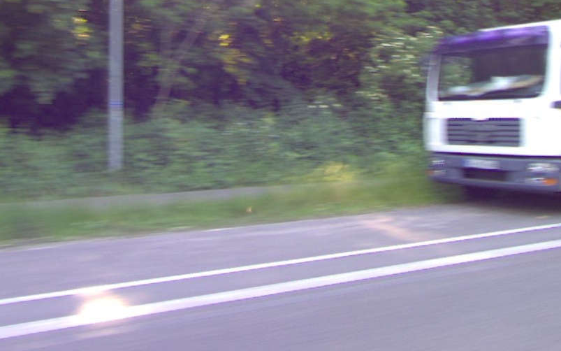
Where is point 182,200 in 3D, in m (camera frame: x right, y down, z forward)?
(-1.35, 0.32, 9.45)

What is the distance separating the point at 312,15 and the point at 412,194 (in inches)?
424

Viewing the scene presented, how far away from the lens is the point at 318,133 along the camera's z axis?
630 inches

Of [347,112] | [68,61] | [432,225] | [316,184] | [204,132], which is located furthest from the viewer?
[347,112]

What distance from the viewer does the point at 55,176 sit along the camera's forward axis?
11.3 meters

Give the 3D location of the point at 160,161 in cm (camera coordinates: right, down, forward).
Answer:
(-232, -25, 1315)

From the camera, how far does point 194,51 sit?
15.4m

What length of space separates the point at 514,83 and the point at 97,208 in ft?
19.9

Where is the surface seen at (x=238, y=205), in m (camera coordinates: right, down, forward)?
(-0.59, 0.38, 9.56)

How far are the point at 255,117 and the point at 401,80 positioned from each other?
4.68m

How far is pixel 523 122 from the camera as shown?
32.4 feet

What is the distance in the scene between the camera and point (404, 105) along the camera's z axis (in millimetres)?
18076

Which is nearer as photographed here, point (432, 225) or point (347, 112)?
point (432, 225)

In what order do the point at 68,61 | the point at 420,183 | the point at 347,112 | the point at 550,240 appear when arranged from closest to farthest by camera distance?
1. the point at 550,240
2. the point at 420,183
3. the point at 68,61
4. the point at 347,112

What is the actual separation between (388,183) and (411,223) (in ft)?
8.36

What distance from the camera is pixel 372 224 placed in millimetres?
8665

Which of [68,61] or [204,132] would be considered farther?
[204,132]

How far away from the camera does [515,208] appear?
1017cm

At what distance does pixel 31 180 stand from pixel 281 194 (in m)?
4.22

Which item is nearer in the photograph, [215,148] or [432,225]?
[432,225]

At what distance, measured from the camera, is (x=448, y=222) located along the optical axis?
8832 mm

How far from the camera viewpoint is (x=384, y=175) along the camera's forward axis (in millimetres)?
11266

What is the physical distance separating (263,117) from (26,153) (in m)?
5.57
